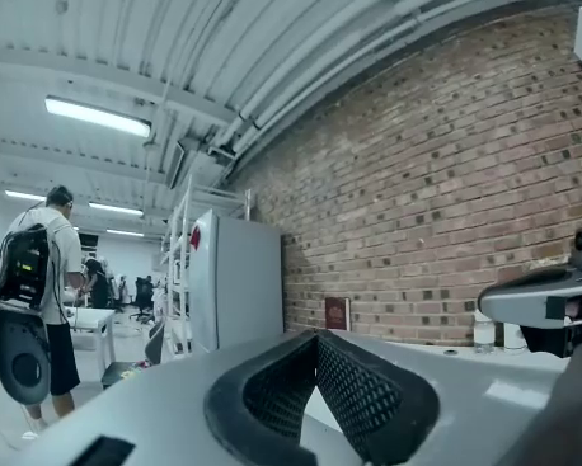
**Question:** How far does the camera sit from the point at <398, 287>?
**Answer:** 0.821 m or so.

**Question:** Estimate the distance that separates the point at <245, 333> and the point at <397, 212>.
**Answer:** Roughly 1.146 m.

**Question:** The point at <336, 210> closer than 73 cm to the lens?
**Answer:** nope

